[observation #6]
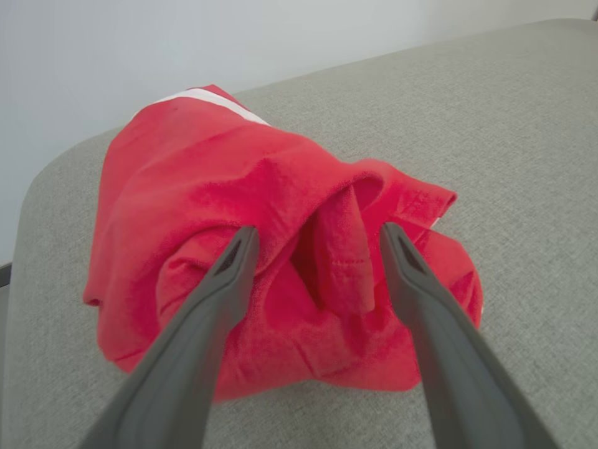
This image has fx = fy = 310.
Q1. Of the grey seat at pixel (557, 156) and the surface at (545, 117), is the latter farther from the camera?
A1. yes

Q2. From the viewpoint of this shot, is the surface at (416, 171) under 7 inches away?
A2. no

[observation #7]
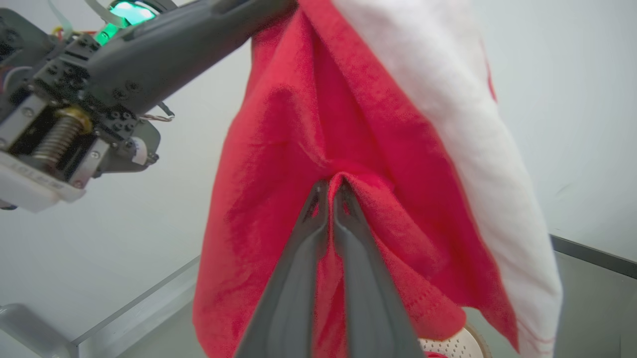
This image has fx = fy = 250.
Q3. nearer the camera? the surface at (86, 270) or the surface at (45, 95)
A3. surface at (45, 95)

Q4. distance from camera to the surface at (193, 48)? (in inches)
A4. 3.4

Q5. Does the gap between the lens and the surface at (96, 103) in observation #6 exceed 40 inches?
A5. no

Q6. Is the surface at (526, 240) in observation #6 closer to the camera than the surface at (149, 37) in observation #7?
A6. no

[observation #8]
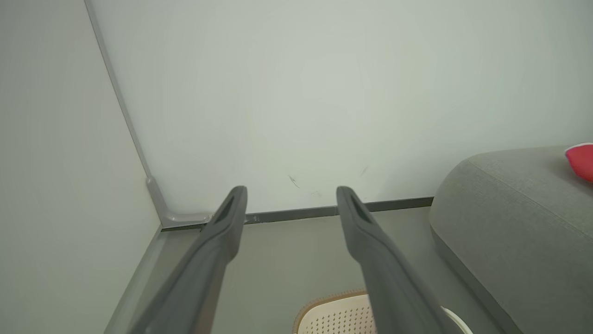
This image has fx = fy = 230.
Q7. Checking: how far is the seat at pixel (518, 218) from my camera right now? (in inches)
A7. 16.9

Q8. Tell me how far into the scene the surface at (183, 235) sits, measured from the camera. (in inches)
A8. 33.8

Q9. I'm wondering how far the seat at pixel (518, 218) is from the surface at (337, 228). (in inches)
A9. 21.2

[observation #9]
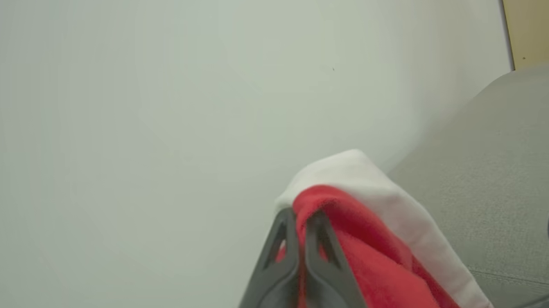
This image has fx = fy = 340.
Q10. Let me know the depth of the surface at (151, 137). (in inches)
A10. 28.3

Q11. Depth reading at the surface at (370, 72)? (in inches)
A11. 42.6

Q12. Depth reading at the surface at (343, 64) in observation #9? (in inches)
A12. 40.1

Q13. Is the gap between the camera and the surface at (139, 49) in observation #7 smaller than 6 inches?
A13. yes

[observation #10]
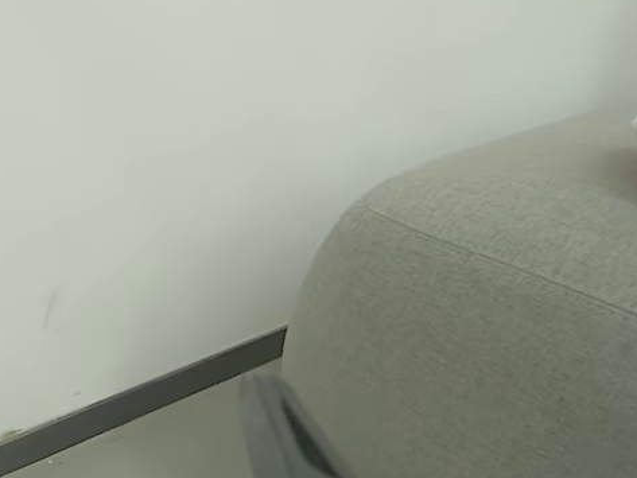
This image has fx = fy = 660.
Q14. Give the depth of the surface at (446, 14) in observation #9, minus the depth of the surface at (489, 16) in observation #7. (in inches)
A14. 31.6

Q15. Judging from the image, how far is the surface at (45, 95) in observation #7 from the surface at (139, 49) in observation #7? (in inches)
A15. 1.9

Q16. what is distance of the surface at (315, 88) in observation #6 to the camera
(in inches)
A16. 12.6

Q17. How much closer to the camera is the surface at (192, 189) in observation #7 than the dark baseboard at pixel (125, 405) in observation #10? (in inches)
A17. 5.2

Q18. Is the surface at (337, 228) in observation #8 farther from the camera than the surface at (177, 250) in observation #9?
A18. yes

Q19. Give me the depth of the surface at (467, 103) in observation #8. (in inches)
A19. 29.4

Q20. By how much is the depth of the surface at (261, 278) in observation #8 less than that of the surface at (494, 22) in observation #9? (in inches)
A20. 34.9

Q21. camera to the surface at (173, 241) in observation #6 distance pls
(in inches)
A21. 4.3

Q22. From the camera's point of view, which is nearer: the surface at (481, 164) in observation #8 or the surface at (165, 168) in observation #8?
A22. surface at (481, 164) in observation #8

